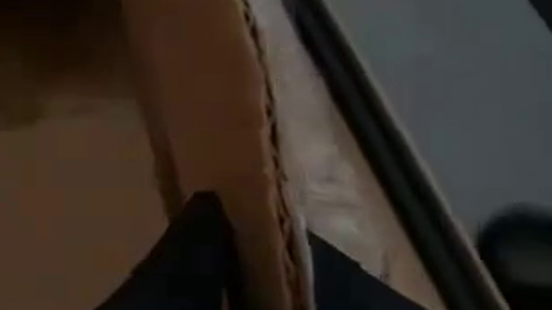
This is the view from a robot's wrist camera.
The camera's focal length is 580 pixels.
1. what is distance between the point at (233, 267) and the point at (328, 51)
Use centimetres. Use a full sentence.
The distance separating the point at (233, 267) and the point at (328, 51) is roughly 30.1 cm.
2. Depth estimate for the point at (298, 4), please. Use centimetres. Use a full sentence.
Measured from the camera, the point at (298, 4) is 38.5 cm away.
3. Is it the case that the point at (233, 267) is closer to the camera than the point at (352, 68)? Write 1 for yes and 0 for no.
1
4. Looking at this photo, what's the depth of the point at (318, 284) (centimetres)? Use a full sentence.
The distance between the lens and the point at (318, 284) is 7.2 cm.
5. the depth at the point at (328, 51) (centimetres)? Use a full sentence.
In camera coordinates, the point at (328, 51) has a depth of 37.7 cm.
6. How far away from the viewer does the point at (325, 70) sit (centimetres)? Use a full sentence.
In this image, the depth of the point at (325, 70) is roughly 37.3 cm.
